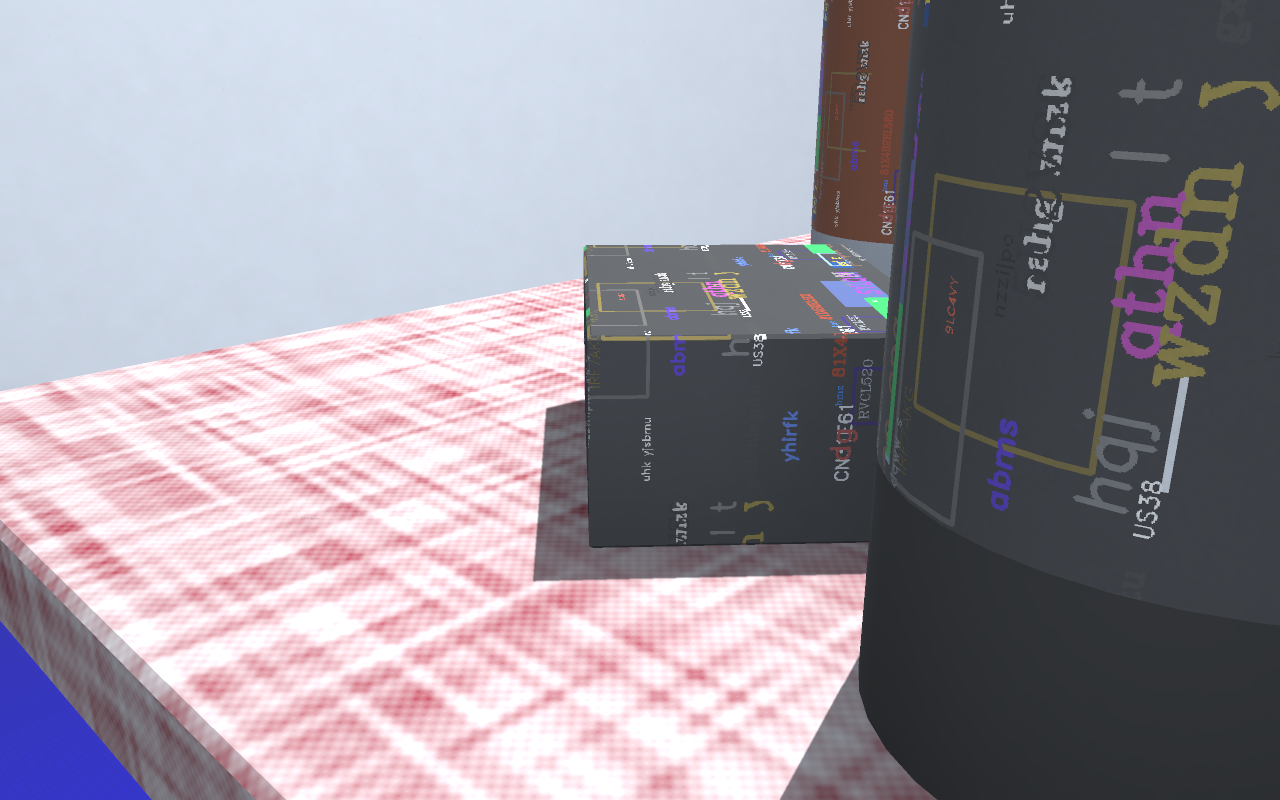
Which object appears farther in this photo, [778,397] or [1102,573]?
[778,397]

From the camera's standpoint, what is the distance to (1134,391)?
4.54 inches

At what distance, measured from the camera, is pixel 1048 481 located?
4.89 inches

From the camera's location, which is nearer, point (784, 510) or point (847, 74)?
point (784, 510)

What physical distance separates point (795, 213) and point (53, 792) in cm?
214.7

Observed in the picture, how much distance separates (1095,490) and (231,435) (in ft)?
0.744

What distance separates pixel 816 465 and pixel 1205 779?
10.3cm

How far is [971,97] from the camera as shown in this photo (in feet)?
0.410

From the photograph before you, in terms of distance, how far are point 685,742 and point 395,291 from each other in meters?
2.412

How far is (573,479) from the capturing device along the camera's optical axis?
0.256 meters

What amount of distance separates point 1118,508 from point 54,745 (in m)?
1.306

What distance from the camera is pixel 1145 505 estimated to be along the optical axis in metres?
0.118

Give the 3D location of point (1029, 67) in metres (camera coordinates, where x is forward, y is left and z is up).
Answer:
(0.116, -0.042, 0.036)

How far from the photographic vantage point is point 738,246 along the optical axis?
29.8 centimetres

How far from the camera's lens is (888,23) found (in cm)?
31.5

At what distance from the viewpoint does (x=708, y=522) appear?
0.220m

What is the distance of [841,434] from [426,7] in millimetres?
2327

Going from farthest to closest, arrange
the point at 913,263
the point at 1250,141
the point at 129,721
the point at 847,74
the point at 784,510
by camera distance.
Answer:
the point at 847,74
the point at 784,510
the point at 129,721
the point at 913,263
the point at 1250,141

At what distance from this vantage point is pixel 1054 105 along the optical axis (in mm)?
115

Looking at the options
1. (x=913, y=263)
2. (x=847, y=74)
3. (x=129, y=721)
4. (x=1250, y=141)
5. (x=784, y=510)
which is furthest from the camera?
(x=847, y=74)

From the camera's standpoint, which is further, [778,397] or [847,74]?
[847,74]

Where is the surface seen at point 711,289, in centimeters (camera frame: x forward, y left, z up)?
(24.6, -1.6, 2.5)

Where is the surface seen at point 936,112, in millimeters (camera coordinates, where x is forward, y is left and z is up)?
(132, -37, 36)
